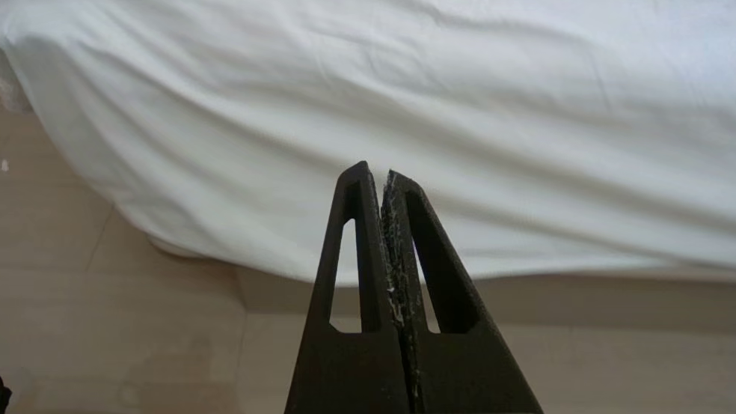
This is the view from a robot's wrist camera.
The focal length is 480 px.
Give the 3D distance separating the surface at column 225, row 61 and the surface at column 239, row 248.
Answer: 19.5cm
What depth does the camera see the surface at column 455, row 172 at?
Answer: 47.0cm
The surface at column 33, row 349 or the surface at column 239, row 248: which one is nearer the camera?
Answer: the surface at column 239, row 248
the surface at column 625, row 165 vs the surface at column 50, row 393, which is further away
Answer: the surface at column 50, row 393
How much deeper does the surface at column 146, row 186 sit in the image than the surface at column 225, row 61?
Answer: 6.9cm
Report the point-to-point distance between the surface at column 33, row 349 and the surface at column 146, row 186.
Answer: 49.3cm
